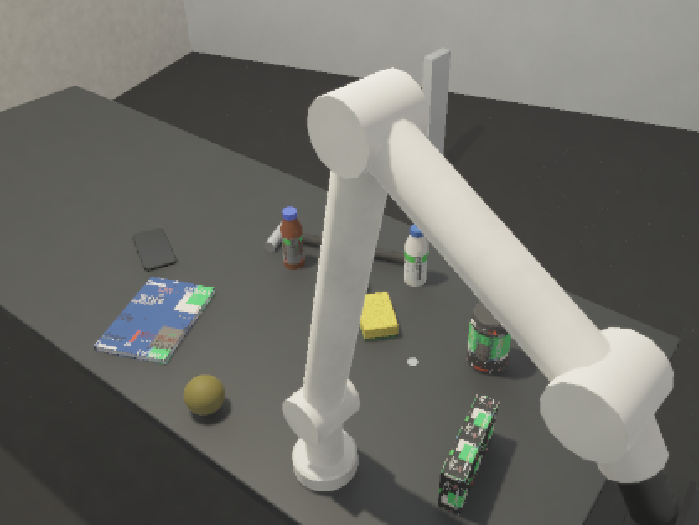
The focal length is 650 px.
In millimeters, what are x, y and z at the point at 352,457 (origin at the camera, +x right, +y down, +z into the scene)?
(6, 300, 1010)

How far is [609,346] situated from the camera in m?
0.52

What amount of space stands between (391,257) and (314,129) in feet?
2.79

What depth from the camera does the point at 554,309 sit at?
0.52 meters

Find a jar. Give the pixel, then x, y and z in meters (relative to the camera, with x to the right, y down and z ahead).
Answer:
[486,341], at (0.240, 0.137, 1.129)

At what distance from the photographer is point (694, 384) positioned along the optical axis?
90.13 inches

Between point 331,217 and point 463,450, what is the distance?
1.535ft

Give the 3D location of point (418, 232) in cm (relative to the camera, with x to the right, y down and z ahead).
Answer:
(13.8, -6.1, 130.6)

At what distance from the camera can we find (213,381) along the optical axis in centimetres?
110.7

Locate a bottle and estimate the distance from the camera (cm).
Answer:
(416, 259), 133.5 cm

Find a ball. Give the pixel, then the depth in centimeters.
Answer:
(203, 395), 108.9 centimeters

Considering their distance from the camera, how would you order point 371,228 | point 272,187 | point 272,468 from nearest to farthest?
point 371,228 < point 272,468 < point 272,187

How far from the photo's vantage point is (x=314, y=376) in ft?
2.82

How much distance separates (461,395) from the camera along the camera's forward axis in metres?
1.14

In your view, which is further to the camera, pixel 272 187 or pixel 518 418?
pixel 272 187

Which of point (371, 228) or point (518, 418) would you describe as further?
point (518, 418)

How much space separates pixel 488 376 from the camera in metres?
1.18

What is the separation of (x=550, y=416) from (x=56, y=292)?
1.16 m

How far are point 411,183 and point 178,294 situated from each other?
905 millimetres

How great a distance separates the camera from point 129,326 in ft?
4.23
